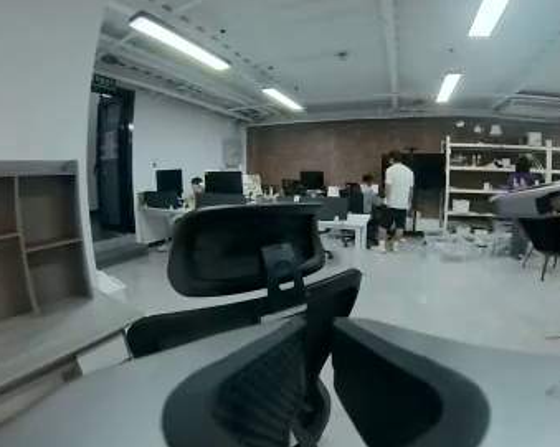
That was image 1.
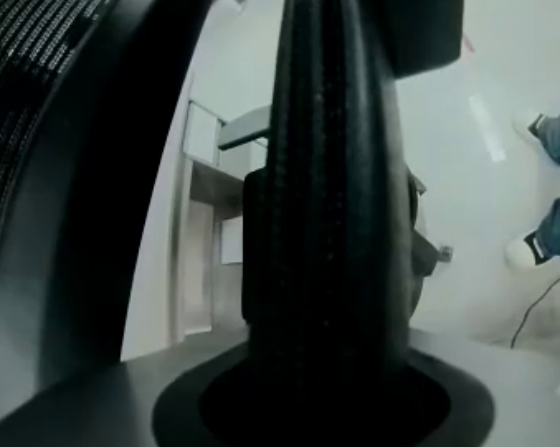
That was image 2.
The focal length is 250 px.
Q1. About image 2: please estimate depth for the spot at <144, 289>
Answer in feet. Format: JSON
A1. {"estimate_ft": 2.3}

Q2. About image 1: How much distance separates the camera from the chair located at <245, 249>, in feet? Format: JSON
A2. {"estimate_ft": 1.6}

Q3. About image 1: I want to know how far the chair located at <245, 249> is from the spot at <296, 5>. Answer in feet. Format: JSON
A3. {"estimate_ft": 8.6}

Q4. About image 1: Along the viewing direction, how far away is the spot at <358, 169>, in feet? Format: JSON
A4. {"estimate_ft": 16.0}

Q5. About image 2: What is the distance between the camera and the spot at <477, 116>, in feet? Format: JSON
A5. {"estimate_ft": 2.6}

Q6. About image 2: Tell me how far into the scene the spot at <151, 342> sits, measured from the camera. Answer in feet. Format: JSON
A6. {"estimate_ft": 2.1}

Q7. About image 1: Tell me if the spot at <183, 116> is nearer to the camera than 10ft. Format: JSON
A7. {"estimate": false}

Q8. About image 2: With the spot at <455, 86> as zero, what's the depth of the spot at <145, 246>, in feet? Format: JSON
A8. {"estimate_ft": -0.5}

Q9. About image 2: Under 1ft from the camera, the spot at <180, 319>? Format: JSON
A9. {"estimate": false}

